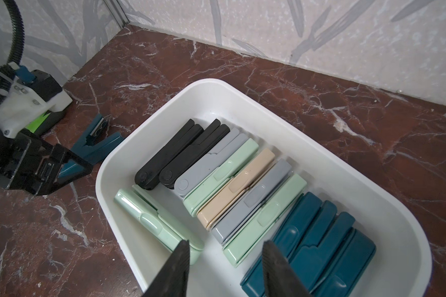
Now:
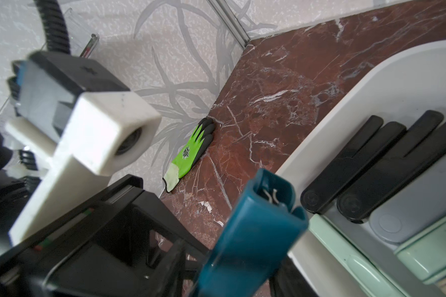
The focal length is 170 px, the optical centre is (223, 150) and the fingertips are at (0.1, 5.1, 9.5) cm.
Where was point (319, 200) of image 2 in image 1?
[147, 176]
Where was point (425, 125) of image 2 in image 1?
[210, 128]
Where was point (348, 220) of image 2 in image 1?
[165, 187]
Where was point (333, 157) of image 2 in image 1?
[163, 145]
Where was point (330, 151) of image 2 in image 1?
[161, 139]
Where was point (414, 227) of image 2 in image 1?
[193, 185]
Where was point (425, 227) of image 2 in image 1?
[197, 184]
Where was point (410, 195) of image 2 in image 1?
[195, 167]
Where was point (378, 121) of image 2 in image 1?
[191, 123]
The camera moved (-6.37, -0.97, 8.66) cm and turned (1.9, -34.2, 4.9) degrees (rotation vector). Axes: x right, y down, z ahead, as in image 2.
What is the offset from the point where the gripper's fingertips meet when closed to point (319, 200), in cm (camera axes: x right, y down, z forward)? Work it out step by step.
Same point in image 1: (147, 176)
Lens distortion: small
Corrected for the turn = (147, 176) rotated by (-1.9, 34.2, -4.9) degrees = (256, 182)
Shift in x = 256 - 319 = -63 px
Pixels from centre = 256 - 223 = 33 px
Depth = (focal length * move right - pixels from centre * move ahead) / shift = (170 * (-6.37) - 33 * 8.66) / (-63) = (-1082.9 - 285.78) / (-63) = -1368.68 / (-63) = 21.7 cm
Right of the camera ~ 12.3 cm
Down from the camera ~ 5.9 cm
Offset = (right, down, depth) - fingertips = (12.3, 5.9, 21.7) - (0.1, 5.1, 9.5) = (12.2, 0.8, 12.2) cm
Between the fingers? no
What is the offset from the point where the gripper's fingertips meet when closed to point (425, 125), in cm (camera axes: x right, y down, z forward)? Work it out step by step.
Same point in image 1: (210, 128)
Lens distortion: small
Corrected for the turn = (210, 128) rotated by (-1.9, 34.2, -4.9) degrees = (318, 128)
Shift in x = 318 - 425 = -107 px
Pixels from centre = 318 - 223 = 95 px
Depth = (focal length * move right - pixels from centre * move ahead) / shift = (170 * (-6.37) - 95 * 8.66) / (-107) = (-1082.9 - 822.7) / (-107) = -1905.6 / (-107) = 17.8 cm
Right of the camera = (x - centre x) * depth / focal length = (425 - 223) * 17.8 / 170 = 21.2 cm
Down from the camera = (y - centre y) * depth / focal length = (125 - 150) * 17.8 / 170 = -2.6 cm
Offset = (right, down, depth) - fingertips = (21.2, -2.6, 17.8) - (0.1, 5.1, 9.5) = (21.1, -7.7, 8.3) cm
Between the fingers? no
